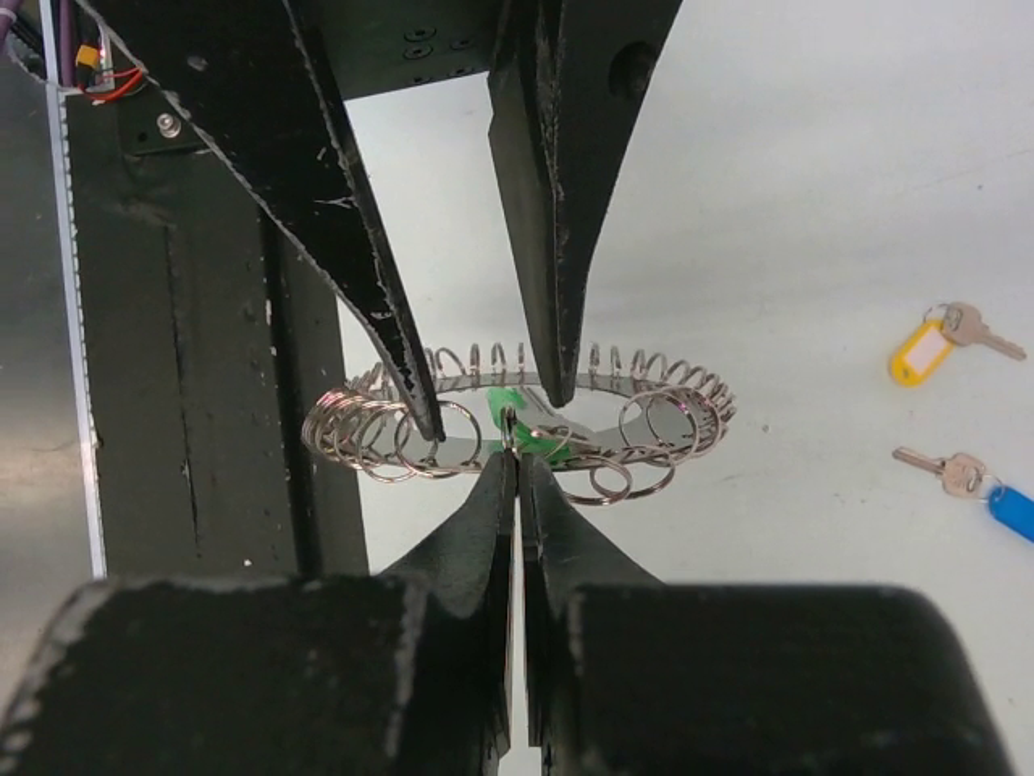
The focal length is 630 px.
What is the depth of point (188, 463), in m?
0.388
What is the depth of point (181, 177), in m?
0.394
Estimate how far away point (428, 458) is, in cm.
16.9
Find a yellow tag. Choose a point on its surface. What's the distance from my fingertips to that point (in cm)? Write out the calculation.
Where the fingertips would meet: at (519, 463), depth: about 14.9 cm
Yellow tag: at (913, 362), depth: about 36.8 cm
Forward = object depth - fingertip depth = 36.8 - 14.9 = 21.9 cm
Right of the fingertips: about 23.0 cm
Down from the fingertips: about -3.4 cm
Straight-line distance = sqrt(forward^2 + right^2 + down^2) = sqrt(21.9^2 + 23.0^2 + (-3.4)^2) = 31.9 cm
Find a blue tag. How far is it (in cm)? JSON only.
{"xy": [1010, 508], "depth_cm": 36.1}
